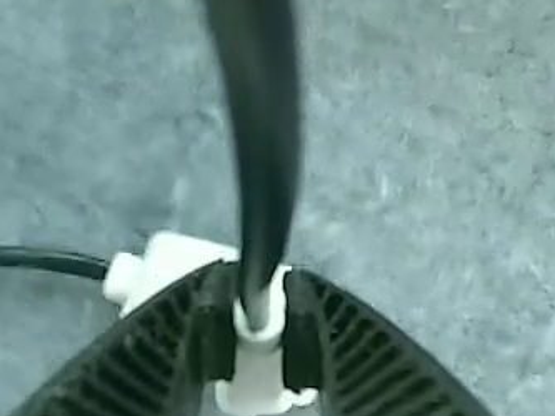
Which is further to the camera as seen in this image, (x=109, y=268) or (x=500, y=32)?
(x=500, y=32)

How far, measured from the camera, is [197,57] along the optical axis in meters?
0.208

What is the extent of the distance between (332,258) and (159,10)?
3.36 inches

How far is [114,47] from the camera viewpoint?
0.209 m

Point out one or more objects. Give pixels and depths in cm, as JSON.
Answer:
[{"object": "white plug", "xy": [257, 391], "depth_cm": 12.6}]

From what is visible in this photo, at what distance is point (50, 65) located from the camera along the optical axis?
208 mm

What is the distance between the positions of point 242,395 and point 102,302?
0.081 meters

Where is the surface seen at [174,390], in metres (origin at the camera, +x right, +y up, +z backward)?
(-0.013, -0.023, -0.100)

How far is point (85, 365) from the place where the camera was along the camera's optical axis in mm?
101

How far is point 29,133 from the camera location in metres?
0.205

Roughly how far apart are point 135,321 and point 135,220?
0.091 meters

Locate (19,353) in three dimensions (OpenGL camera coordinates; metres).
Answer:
(-0.064, -0.036, -0.195)

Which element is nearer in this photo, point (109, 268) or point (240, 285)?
point (240, 285)

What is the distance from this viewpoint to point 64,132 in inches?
8.05

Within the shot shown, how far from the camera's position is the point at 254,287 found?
0.119 m

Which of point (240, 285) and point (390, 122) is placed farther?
point (390, 122)

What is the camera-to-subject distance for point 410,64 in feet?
0.679

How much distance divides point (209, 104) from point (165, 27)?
26mm
